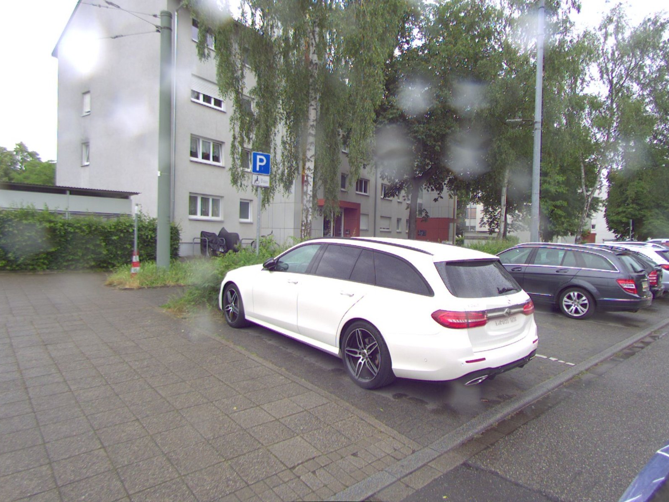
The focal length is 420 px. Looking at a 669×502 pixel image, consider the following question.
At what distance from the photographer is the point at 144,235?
1292 cm

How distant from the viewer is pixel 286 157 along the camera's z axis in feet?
46.1

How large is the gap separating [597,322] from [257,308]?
629 centimetres

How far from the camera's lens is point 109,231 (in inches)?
492

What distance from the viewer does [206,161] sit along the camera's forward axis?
65.9 feet

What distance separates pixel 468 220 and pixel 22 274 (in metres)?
60.3

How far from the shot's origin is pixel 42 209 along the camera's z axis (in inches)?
483

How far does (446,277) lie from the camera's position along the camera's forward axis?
385cm

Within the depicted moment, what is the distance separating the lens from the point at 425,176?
950 inches

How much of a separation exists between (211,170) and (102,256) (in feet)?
29.1

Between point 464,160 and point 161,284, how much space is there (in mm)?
20535

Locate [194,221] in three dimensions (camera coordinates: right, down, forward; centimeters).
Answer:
(-658, -134, 1956)

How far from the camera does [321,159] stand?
1270cm

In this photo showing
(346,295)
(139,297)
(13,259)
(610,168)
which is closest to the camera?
(346,295)

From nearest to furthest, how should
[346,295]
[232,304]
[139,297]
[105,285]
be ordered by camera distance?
[346,295], [232,304], [139,297], [105,285]

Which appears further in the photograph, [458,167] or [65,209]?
[458,167]

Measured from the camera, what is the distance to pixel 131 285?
9.25 meters

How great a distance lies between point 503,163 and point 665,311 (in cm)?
1162

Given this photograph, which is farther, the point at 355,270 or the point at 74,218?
the point at 74,218

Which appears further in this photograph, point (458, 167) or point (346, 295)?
point (458, 167)

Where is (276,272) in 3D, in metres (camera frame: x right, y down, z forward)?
(-0.78, 0.28, 5.63)

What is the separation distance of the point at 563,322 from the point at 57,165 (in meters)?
27.0

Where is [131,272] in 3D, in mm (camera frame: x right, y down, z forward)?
(-4846, 496, 9936)
